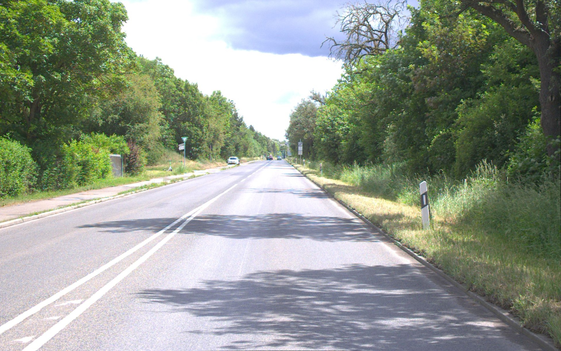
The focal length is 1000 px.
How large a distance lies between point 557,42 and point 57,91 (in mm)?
28799

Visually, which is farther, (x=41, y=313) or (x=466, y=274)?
(x=466, y=274)

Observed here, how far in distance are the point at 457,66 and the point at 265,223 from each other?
13.6m

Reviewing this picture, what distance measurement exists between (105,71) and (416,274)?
32118mm

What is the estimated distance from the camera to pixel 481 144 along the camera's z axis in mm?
29701

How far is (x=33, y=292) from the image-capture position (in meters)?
11.5

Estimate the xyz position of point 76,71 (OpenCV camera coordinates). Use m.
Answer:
(-9.18, -4.52, 45.37)

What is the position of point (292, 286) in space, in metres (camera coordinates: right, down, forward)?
(0.17, 1.36, 11.96)

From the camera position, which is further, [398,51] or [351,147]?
[351,147]

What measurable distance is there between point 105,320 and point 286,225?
12809 mm

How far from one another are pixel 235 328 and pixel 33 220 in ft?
59.3

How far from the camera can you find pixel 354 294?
1140 cm

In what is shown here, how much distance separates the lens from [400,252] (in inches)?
637

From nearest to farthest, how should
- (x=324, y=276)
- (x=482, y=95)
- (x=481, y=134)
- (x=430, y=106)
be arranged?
(x=324, y=276), (x=481, y=134), (x=482, y=95), (x=430, y=106)

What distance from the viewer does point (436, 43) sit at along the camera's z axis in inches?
1354

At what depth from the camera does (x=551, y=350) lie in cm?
788

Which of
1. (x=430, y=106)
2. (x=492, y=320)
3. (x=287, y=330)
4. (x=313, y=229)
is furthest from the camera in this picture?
(x=430, y=106)

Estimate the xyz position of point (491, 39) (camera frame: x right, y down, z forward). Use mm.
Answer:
(7587, -4674, 35688)

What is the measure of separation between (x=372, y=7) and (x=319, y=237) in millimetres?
24662

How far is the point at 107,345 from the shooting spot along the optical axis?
816 cm

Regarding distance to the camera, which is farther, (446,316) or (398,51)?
(398,51)

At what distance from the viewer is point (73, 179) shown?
4808 cm

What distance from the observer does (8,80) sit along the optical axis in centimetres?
3005
